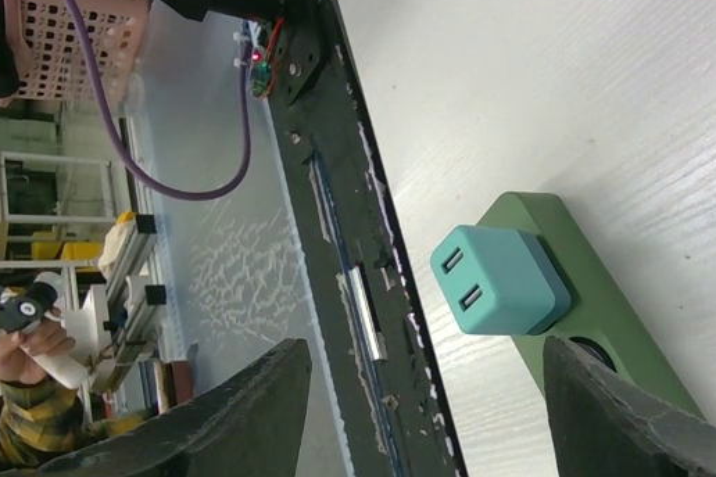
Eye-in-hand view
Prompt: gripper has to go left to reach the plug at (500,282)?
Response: No.

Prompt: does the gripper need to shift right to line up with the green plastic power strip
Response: Yes.

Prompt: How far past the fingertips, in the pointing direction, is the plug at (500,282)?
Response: Approx. 6.0 centimeters.

